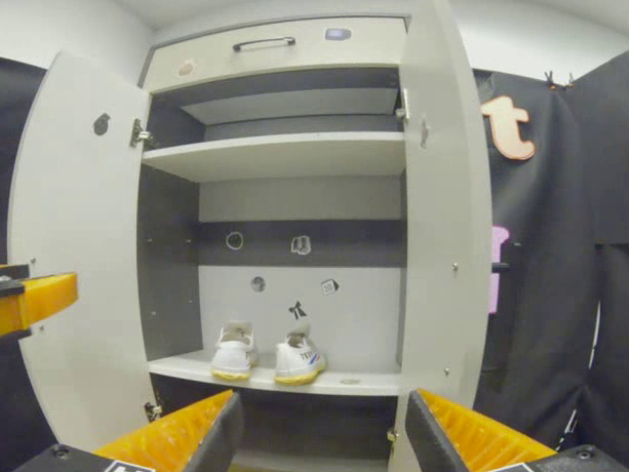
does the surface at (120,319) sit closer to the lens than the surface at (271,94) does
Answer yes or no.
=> yes
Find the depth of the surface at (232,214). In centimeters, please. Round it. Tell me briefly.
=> The camera is 74 cm from the surface at (232,214).
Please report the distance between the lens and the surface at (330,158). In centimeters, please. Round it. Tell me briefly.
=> Approximately 57 cm.
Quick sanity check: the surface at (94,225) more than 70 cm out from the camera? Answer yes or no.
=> no
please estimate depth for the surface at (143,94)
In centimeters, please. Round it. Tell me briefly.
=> 48 cm or so.
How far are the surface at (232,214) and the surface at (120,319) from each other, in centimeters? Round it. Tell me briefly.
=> ~37 cm
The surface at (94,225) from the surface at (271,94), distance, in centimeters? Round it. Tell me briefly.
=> Around 40 cm.
